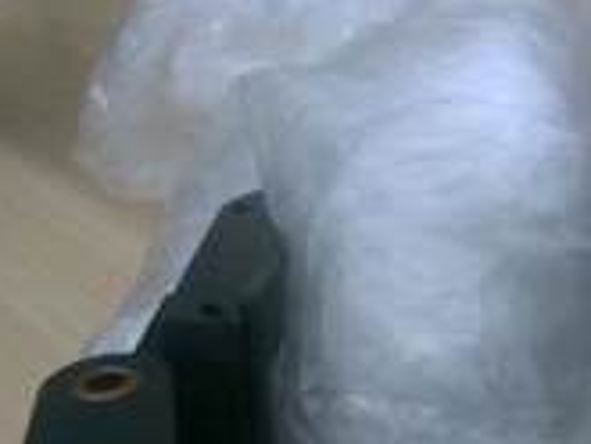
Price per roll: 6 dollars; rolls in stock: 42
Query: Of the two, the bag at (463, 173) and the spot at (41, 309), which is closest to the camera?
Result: The bag at (463, 173).
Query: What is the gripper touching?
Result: Crinkled clear plastic packaging
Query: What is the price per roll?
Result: The price is 6 dollars per roll.
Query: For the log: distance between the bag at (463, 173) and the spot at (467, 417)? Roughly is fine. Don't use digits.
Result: One inch.
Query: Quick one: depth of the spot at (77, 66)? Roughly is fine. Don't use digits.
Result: Eleven inches.
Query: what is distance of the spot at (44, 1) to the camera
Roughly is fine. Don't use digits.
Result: Eleven inches.
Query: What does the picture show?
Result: A blurry close-up of crinkled, clear plastic packaging beside a black gripper part, with a light wood-like surface behind.
